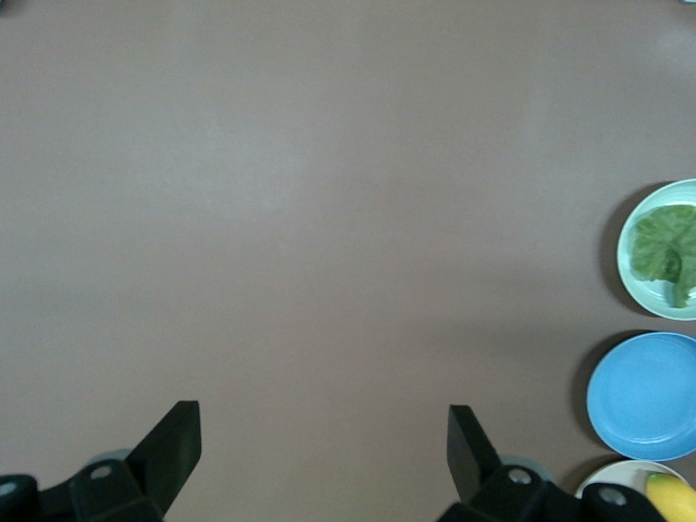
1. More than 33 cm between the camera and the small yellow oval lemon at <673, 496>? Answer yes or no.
Yes
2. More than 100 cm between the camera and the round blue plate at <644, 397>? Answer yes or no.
No
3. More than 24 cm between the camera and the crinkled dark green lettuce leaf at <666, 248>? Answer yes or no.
Yes
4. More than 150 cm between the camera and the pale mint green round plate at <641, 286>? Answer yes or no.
No
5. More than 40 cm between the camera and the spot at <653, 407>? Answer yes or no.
Yes
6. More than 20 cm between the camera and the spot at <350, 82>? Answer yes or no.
Yes
